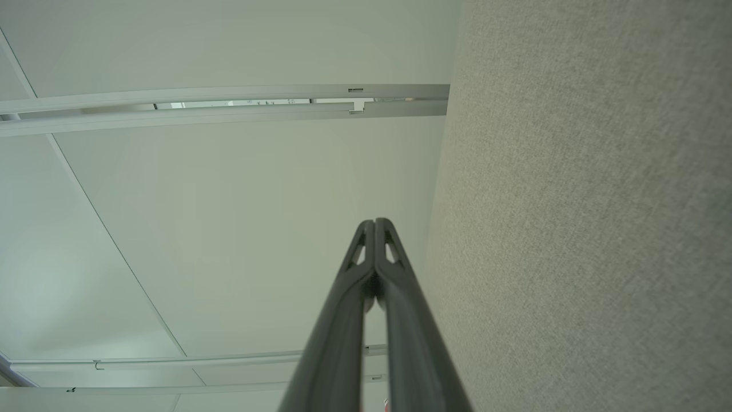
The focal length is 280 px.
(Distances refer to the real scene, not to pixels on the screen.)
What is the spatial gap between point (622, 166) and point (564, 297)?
0.087 meters

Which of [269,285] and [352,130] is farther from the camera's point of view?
[269,285]

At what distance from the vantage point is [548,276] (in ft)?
0.614

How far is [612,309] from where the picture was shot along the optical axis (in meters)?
0.142

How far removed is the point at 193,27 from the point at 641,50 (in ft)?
2.359

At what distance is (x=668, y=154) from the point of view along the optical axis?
0.113 metres

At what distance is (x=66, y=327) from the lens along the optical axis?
0.941 metres

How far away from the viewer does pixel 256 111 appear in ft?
2.159

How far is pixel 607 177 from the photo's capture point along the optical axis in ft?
0.466

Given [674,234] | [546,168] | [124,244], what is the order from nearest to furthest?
[674,234], [546,168], [124,244]

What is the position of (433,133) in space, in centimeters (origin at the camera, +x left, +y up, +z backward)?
(-17.6, 18.5, -73.8)

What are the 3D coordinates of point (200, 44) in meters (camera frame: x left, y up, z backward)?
(0.350, 0.337, -0.584)

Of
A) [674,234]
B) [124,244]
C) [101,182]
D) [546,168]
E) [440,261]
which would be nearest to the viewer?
[674,234]

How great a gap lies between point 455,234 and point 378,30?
495 millimetres

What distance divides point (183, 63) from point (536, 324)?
76.2 cm

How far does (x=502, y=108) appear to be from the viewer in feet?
0.778

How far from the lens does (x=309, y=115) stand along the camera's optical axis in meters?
0.676

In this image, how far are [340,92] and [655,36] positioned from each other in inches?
23.93

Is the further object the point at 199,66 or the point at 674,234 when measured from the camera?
the point at 199,66

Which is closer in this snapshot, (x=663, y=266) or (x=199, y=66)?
(x=663, y=266)

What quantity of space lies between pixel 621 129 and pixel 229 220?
84.5 centimetres

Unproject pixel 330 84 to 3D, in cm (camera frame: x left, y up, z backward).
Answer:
(8.2, 27.8, -65.5)

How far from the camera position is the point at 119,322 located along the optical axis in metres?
0.934
